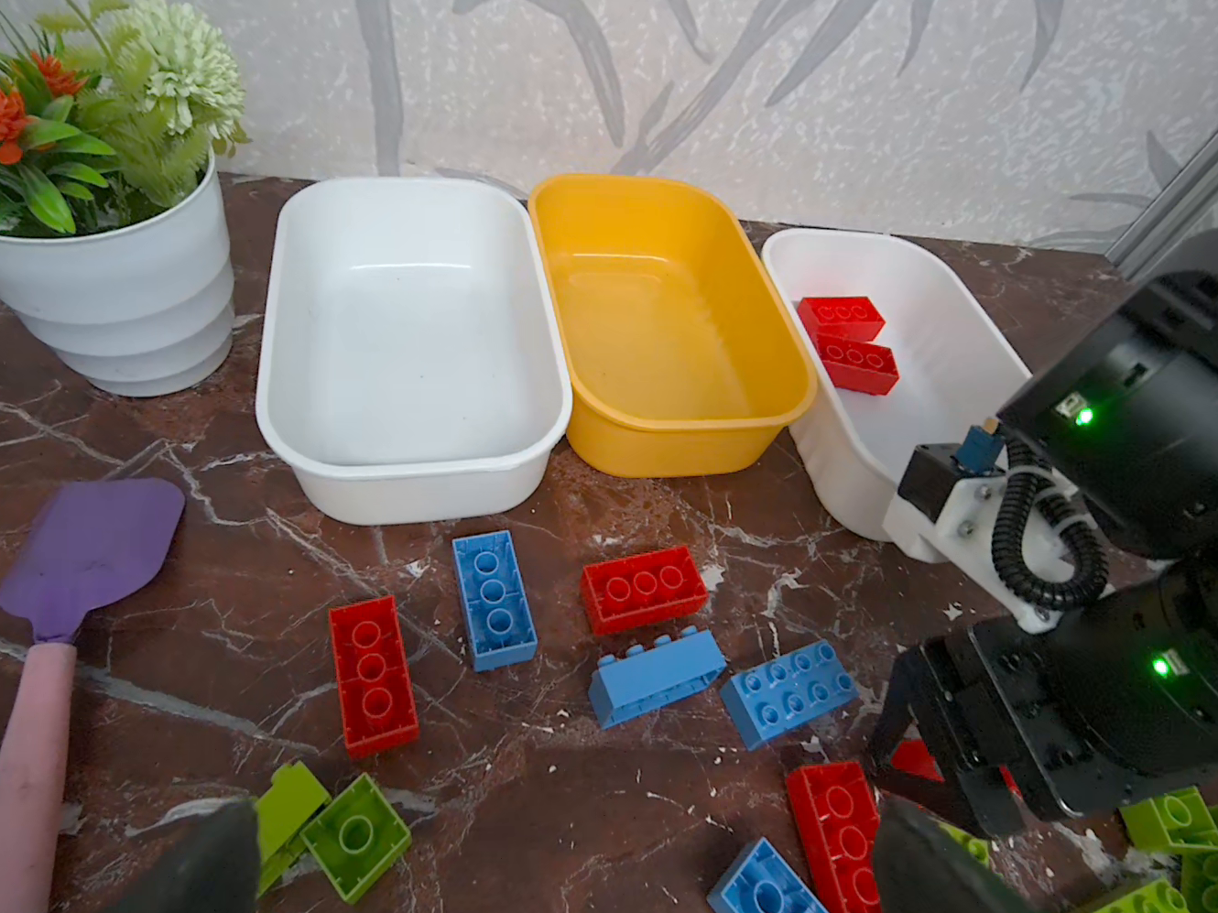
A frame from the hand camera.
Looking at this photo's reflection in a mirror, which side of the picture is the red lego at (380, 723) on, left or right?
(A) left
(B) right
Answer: (B)
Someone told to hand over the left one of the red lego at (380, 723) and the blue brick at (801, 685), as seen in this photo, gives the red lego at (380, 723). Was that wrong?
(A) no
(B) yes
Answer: (A)
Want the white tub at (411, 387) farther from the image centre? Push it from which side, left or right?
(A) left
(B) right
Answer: (B)
